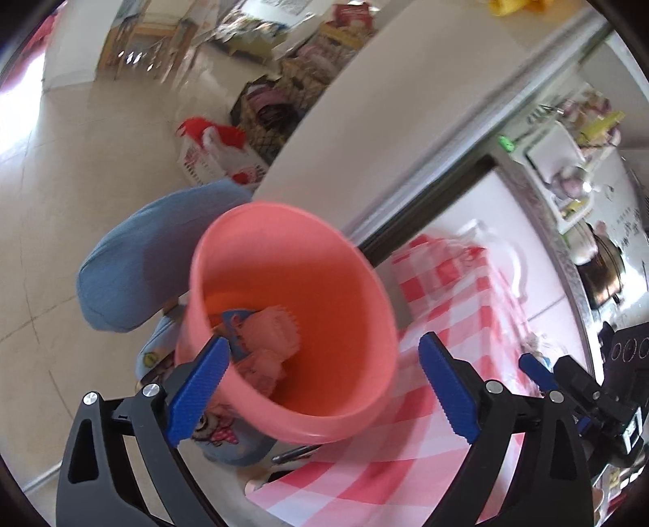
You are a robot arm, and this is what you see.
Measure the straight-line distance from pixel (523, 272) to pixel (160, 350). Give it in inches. 31 inches
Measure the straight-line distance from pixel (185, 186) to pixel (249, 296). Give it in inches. 29 inches
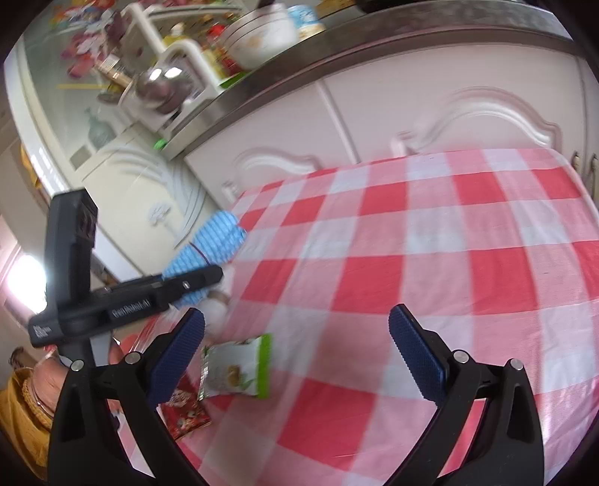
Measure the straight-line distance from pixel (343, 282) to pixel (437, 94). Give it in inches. 10 inches
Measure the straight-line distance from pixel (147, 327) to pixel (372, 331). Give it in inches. 14 inches
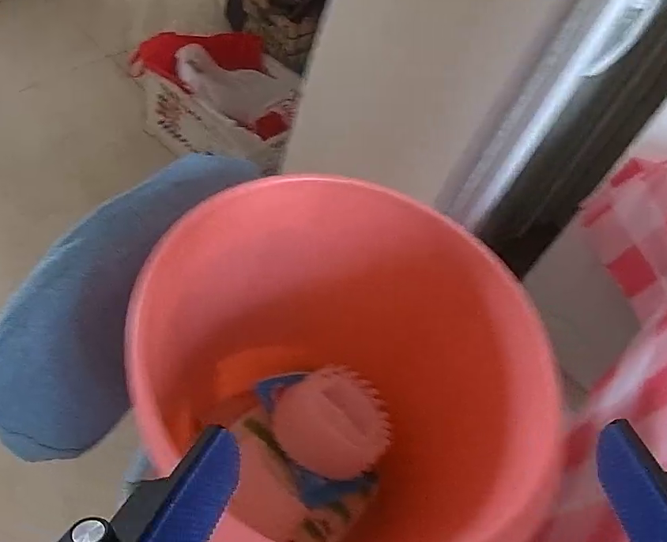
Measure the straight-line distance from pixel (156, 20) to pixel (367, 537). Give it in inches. 62 inches
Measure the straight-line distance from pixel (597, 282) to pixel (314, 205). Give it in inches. 21 inches
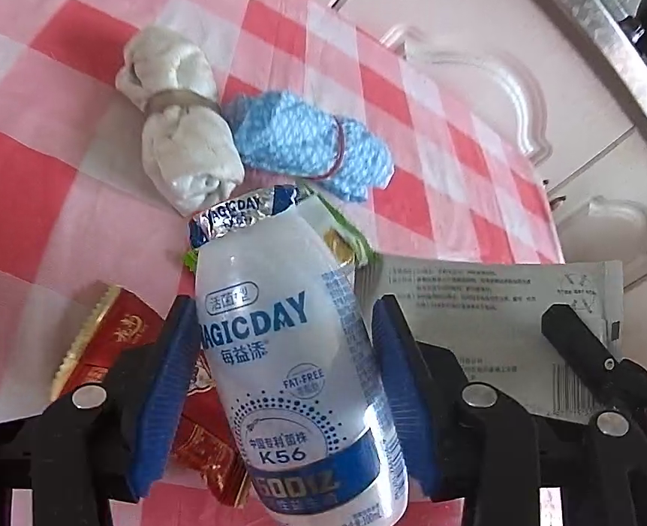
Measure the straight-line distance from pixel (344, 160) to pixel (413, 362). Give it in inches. 6 inches
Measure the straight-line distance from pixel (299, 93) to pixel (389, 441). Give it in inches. 10 inches
